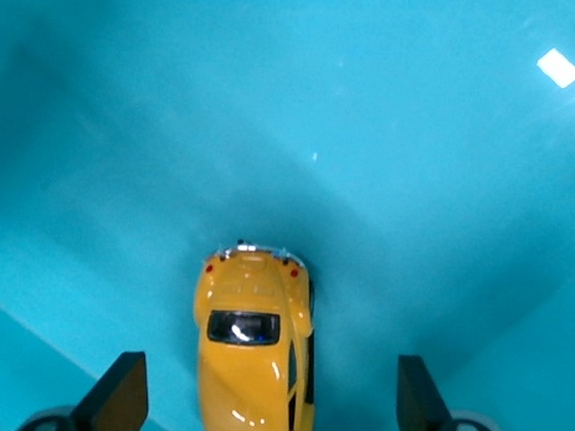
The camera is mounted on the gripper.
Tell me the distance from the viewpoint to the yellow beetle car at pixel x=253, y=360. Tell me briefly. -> It's roughly 0.166m from the lens.
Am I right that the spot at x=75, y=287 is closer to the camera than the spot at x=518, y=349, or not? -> no
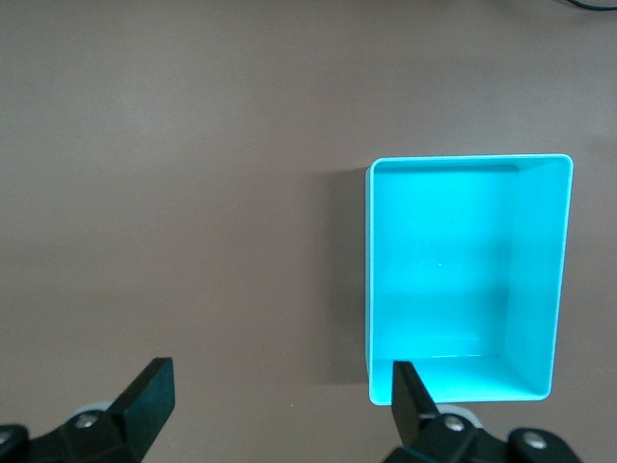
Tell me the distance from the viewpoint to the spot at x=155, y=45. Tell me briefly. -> It's roughly 0.502m from the lens.
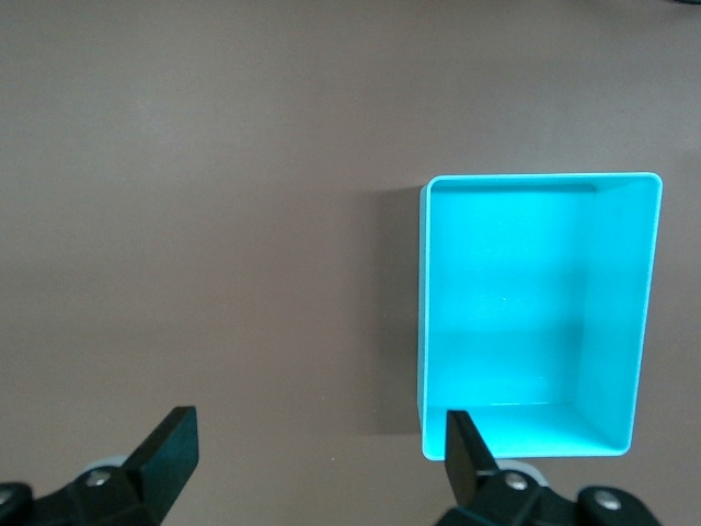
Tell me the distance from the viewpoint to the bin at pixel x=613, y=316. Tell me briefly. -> It's roughly 0.488m from the lens.
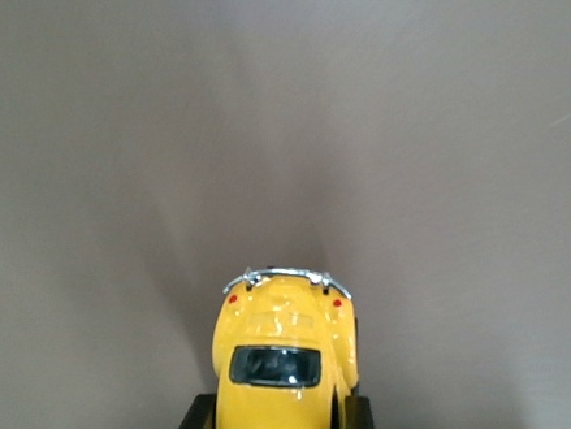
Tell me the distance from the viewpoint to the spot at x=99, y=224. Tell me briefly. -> It's roughly 0.188m from the lens.
